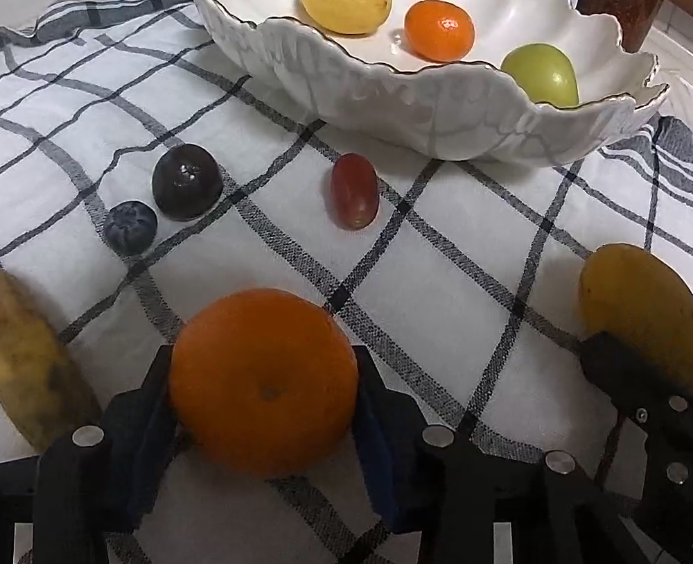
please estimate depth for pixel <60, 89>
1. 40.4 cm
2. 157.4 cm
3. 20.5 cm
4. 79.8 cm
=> 3. 20.5 cm
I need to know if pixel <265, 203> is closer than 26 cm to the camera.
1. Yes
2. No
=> 1. Yes
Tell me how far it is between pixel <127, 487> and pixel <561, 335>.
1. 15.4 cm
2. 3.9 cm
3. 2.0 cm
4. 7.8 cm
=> 1. 15.4 cm
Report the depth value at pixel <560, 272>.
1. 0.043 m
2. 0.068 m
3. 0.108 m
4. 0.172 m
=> 4. 0.172 m
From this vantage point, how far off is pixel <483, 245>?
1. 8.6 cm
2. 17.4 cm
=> 2. 17.4 cm
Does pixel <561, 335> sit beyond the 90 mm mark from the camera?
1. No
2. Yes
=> 2. Yes
